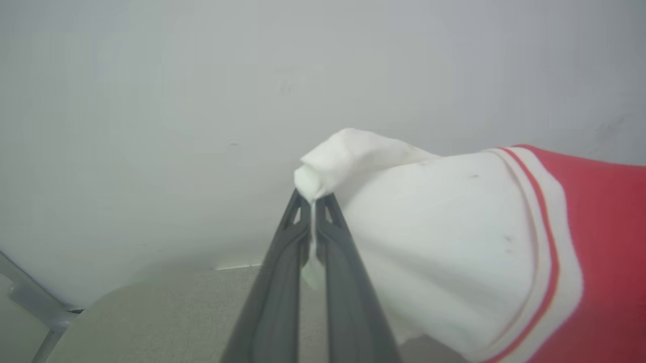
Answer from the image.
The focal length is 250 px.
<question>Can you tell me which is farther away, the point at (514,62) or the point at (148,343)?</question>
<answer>The point at (514,62).</answer>
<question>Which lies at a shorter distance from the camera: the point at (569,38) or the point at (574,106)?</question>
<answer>The point at (569,38).</answer>
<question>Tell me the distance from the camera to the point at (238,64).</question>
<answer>~392 millimetres.</answer>
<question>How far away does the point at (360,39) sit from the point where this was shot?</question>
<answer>~381 millimetres.</answer>
